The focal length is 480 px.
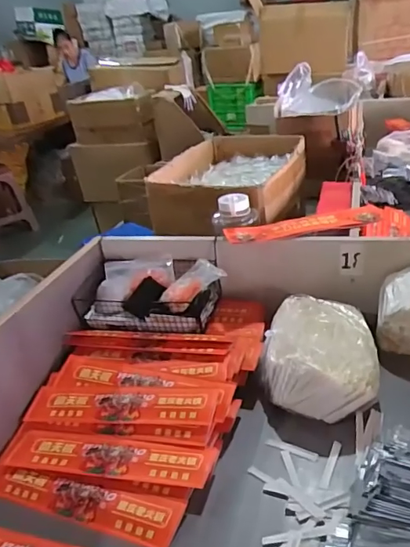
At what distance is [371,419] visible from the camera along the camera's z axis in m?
0.745

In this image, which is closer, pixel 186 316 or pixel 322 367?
pixel 322 367

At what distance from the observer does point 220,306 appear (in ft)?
3.331

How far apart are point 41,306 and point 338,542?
66.6 cm

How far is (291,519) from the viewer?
61.6 cm

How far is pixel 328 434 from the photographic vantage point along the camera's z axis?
0.735m

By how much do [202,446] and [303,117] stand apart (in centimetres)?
124.8

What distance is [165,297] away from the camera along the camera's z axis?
947 millimetres

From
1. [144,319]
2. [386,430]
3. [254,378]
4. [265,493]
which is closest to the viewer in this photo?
[265,493]

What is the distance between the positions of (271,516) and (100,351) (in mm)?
457

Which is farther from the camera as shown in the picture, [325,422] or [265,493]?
[325,422]

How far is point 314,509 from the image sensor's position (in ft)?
2.022

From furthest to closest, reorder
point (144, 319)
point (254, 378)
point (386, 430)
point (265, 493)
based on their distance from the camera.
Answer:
point (144, 319), point (254, 378), point (386, 430), point (265, 493)

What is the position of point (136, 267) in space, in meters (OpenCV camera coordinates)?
(-0.143, -0.007, 1.047)

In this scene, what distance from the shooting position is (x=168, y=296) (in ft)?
3.089

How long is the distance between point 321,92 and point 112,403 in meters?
1.351

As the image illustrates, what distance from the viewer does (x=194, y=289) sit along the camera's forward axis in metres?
0.939

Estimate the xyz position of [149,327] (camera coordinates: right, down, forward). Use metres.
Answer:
(-0.107, 0.111, 0.953)

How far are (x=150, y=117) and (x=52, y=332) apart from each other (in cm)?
192.4

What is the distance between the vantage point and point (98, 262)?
106.5cm

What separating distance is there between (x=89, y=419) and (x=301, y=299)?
0.448m

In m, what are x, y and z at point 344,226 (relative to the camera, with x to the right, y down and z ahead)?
(0.288, -0.094, 0.963)

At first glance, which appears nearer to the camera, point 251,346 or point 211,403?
point 211,403
